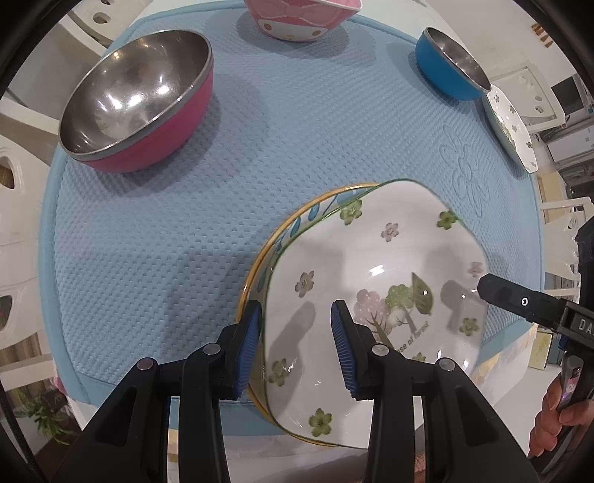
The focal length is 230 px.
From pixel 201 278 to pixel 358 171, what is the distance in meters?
0.134

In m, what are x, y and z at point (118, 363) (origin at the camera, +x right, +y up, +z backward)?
(-0.129, -0.084, -0.115)

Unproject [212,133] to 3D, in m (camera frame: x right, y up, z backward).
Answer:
(-0.059, 0.083, -0.142)

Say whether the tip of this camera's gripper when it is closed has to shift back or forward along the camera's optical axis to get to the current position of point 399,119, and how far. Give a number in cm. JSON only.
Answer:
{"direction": "forward", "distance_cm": 4.5}

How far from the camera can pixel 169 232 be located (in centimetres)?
13.2

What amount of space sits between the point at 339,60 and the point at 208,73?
156mm

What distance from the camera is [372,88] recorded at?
17.4 cm

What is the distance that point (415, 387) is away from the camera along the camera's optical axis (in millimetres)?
66

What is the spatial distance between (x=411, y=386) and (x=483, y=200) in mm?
243

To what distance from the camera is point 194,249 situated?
5.30 inches

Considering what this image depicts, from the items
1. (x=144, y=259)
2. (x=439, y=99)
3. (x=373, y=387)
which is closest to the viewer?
(x=373, y=387)

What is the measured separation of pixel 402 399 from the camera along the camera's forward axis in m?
0.055

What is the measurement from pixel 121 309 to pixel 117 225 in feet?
0.192

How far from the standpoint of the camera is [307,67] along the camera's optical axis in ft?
0.532

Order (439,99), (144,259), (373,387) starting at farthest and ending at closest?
(439,99) → (144,259) → (373,387)

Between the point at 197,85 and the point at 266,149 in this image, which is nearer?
the point at 197,85

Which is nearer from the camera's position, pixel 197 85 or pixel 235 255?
pixel 197 85

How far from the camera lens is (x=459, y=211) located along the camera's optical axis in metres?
0.180

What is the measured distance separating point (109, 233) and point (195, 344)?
0.099 m

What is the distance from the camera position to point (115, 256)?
123 millimetres

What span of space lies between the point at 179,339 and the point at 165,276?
0.042 meters

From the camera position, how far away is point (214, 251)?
13.7 centimetres

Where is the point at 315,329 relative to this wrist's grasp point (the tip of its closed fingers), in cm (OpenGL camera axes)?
(1.4, -1.6, -0.7)

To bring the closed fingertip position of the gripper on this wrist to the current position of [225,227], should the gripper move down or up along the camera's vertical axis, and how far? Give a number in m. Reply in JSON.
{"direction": "up", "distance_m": 0.048}

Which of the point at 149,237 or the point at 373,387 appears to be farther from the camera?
the point at 149,237

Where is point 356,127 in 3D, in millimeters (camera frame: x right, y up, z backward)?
(51, 100, -164)

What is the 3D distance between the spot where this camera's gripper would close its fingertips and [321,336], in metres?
0.028
